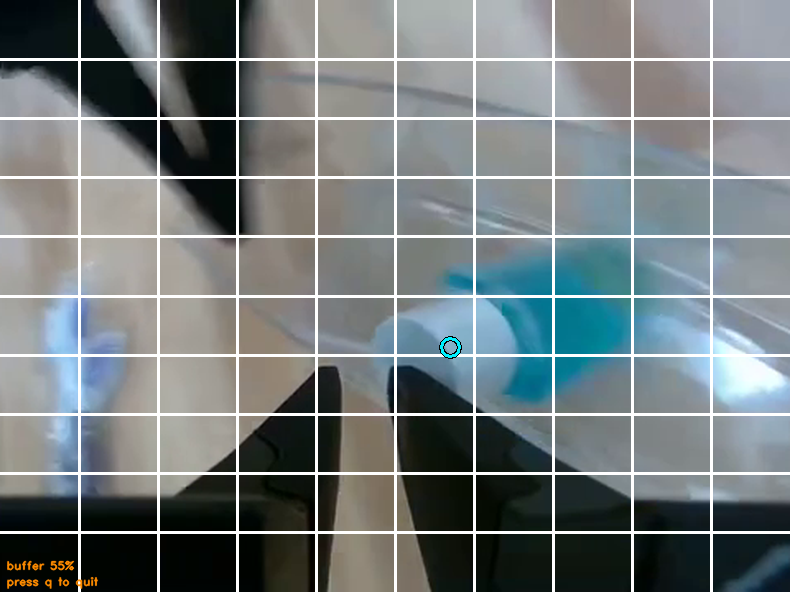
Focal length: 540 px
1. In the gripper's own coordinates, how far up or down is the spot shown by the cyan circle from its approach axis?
10 mm up.
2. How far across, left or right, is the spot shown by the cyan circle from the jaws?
15 mm right.
